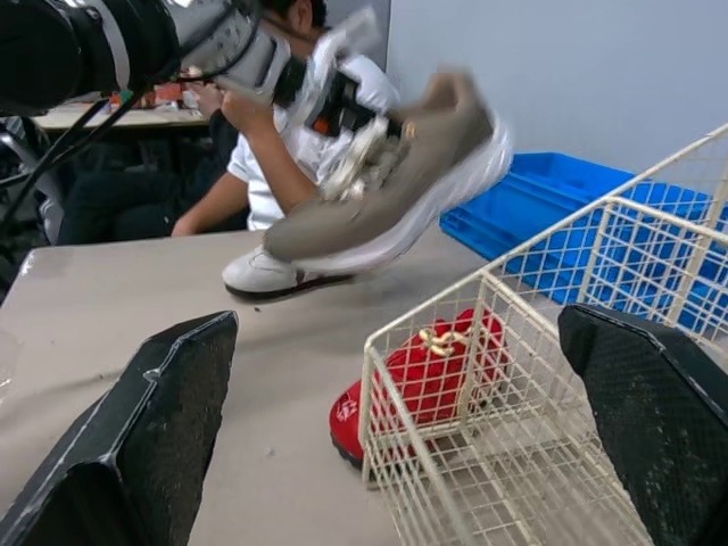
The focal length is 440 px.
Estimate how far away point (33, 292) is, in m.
0.465
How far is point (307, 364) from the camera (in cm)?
38.5
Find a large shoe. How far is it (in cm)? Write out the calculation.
Pixel: (388, 190)
Opposite edges: (289, 262), (490, 110)
Size in pixels = sqrt((490 - 289)^2 + (262 - 110)^2) = 252 px
Actual size: about 19.2 cm
Depth = focal length * actual size / size in pixels = 440 * 19.2 / 252 = 33.5 cm
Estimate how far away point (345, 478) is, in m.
0.286
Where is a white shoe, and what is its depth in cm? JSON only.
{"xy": [256, 275], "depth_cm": 47.6}
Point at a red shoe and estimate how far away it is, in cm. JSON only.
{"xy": [423, 355], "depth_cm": 29.6}
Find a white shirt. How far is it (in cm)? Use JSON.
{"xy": [312, 150], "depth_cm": 83.7}
